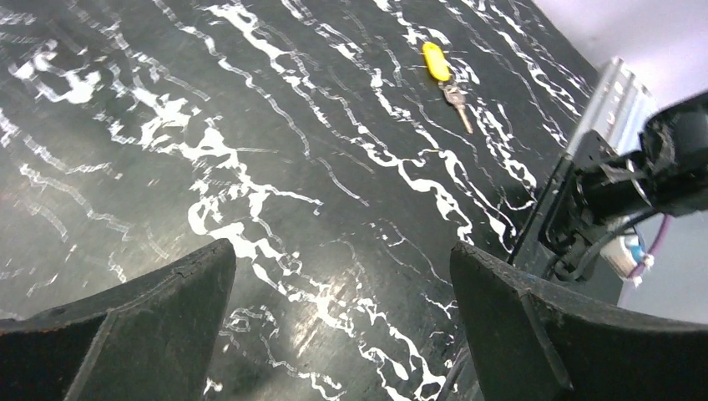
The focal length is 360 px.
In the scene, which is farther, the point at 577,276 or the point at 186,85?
the point at 577,276

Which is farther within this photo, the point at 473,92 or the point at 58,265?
the point at 473,92

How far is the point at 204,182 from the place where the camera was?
0.24 meters

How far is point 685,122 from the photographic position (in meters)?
0.31

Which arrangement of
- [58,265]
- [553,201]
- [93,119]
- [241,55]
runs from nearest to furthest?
[58,265]
[93,119]
[241,55]
[553,201]

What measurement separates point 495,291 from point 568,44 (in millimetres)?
547

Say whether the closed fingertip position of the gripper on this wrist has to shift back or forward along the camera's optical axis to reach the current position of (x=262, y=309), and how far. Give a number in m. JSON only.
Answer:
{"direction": "forward", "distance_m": 0.079}

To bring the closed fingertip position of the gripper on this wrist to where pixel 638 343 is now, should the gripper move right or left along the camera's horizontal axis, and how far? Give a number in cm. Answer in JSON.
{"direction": "right", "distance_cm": 4.6}

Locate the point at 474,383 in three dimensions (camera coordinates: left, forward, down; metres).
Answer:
(-0.099, 0.278, 0.139)

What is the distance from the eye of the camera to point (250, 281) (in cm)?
23.1

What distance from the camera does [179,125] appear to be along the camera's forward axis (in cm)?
24.4

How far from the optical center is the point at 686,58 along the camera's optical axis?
49.3 cm

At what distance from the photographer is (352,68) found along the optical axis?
1.065ft

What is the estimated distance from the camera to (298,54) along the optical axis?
304 mm

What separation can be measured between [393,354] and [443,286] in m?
0.07

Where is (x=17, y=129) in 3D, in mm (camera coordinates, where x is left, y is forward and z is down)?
(190, 204, -43)

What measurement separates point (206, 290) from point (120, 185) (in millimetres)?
140

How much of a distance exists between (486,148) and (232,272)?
0.30 meters

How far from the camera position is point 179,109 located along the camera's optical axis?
9.74 inches

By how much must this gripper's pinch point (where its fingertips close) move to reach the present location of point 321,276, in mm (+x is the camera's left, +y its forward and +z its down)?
(15, 102, 32)

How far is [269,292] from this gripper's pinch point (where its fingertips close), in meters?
0.10

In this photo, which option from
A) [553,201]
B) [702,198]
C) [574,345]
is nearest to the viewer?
[574,345]

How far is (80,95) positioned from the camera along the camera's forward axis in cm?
22.4

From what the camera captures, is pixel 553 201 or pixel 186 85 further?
pixel 553 201

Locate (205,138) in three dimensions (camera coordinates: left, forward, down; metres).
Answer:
(0.098, 0.248, -0.045)

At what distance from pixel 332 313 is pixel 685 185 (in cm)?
31.9

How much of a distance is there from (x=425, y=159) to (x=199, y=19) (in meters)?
0.22
